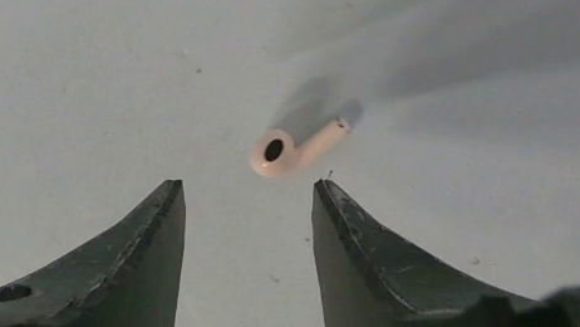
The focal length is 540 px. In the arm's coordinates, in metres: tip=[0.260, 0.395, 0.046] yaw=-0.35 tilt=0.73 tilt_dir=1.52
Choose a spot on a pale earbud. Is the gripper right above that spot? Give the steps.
Pale earbud: pixel (293, 149)
Spot straight below the gripper: (271, 164)
Gap right in the picture ≈ 0.008 m
Gap up in the picture ≈ 0.005 m
Picture right, in the arm's axes = (cos(yaw), sin(yaw)) = (cos(-0.35), sin(-0.35)) = (0.939, -0.343)
Picture up, in the arm's axes = (-sin(yaw), cos(yaw)) = (0.343, 0.939)
Move = gap right · picture right + gap up · picture up = 0.008 · (0.939, -0.343) + 0.005 · (0.343, 0.939) = (0.009, 0.002) m
Target = tip + move = (0.260, 0.395) + (0.009, 0.002) = (0.269, 0.397) m
Distance to move = √(0.009² + 0.002²) = 0.009 m
Lined up (within 0.02 m)? 0.009 < 0.02, so yes
